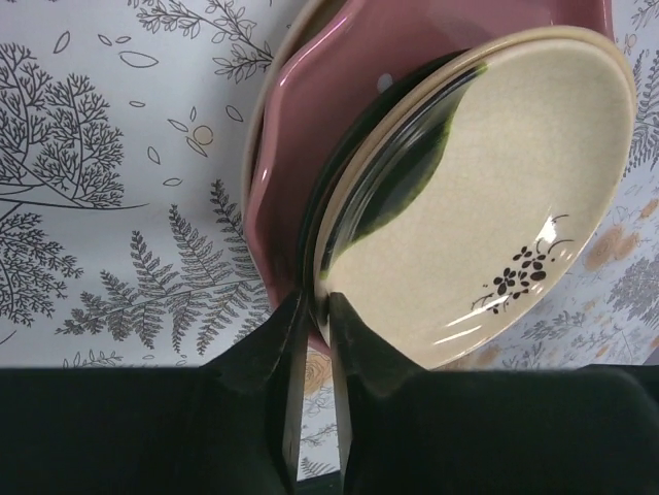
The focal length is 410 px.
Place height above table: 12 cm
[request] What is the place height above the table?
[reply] The place height above the table is 12 cm.
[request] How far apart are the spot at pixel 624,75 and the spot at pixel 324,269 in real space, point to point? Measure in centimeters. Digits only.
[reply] 12.2
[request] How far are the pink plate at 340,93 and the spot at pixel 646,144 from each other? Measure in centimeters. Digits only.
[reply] 28.0
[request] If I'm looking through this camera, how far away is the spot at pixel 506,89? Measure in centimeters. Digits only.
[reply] 13.3
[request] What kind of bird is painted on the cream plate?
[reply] The cream plate has no bird painted on it; it has small dark flowers.
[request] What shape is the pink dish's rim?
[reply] Wavy, with angled corners
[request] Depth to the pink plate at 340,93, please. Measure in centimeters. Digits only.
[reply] 14.9
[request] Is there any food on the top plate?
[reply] No, it's empty.
